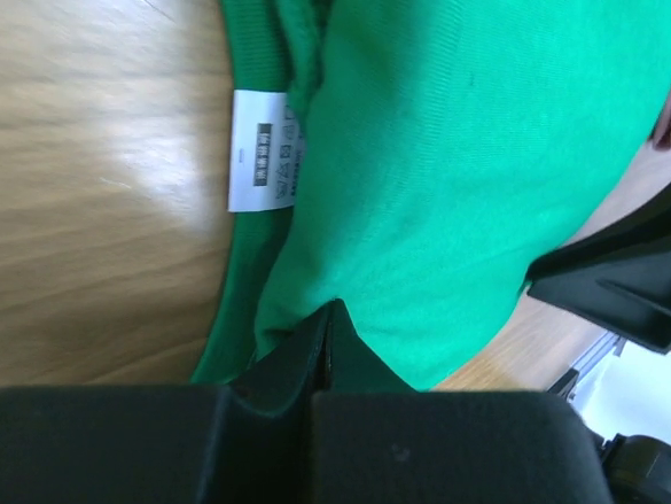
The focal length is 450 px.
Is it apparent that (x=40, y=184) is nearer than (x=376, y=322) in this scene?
Yes

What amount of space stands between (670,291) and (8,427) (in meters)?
0.289

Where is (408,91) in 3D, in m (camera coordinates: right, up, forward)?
(0.017, 0.038, 0.105)

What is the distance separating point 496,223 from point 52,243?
0.163 meters

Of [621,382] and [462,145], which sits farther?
[621,382]

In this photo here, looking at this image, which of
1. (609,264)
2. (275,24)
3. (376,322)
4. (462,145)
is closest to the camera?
(275,24)

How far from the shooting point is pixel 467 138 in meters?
0.131

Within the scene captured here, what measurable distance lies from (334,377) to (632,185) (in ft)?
1.395

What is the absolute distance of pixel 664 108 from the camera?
0.355 m

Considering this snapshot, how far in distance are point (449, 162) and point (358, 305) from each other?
58 millimetres

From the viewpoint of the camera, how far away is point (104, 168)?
9.4cm

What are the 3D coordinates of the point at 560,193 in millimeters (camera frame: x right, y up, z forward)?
(113, 30, 222)

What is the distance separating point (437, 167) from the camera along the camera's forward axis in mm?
127

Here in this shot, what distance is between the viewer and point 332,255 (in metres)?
0.124

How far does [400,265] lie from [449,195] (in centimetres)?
3.0

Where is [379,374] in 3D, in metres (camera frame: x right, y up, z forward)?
(0.008, -0.023, 0.084)

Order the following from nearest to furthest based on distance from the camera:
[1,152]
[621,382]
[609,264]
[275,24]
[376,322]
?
1. [1,152]
2. [275,24]
3. [376,322]
4. [609,264]
5. [621,382]

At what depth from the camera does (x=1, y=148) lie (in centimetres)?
8.1

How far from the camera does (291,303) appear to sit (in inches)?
5.05

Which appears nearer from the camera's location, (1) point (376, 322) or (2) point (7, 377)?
(2) point (7, 377)

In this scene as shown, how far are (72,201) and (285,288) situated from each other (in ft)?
0.188

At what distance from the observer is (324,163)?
0.117m

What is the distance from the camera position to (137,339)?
116mm
